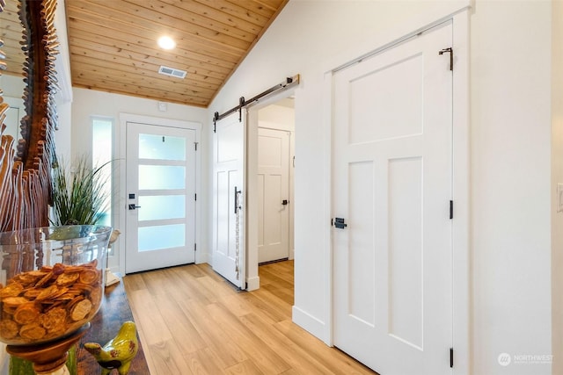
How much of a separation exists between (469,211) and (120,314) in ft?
5.44

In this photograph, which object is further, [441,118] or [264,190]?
[264,190]

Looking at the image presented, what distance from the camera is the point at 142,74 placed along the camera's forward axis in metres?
3.20

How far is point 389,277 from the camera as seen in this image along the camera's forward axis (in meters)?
1.68

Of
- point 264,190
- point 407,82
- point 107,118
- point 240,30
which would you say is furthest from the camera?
point 264,190

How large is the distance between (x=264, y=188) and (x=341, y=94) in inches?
93.1

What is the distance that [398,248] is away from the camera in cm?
164

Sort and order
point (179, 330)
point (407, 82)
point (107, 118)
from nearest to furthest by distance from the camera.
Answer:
1. point (407, 82)
2. point (179, 330)
3. point (107, 118)

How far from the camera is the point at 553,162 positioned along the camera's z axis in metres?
1.15

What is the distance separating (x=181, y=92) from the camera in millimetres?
3648

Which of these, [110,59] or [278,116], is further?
[278,116]

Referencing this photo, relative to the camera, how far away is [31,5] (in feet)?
2.72

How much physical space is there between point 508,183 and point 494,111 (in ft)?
1.10

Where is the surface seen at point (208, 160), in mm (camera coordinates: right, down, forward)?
(-1053, -396, 4012)

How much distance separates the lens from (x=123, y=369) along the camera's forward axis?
741 millimetres

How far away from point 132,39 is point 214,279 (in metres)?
2.75

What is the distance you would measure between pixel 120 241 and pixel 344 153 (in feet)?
9.96

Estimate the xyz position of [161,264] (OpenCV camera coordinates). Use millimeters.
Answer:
(-1633, 1053, 3762)

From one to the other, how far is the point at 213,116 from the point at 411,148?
2.99m

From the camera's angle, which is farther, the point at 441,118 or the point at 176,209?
the point at 176,209

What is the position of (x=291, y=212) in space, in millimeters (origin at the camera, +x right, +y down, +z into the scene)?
(160, 391, 4387)

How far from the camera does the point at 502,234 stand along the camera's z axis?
1246 mm

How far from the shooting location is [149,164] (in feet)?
12.0
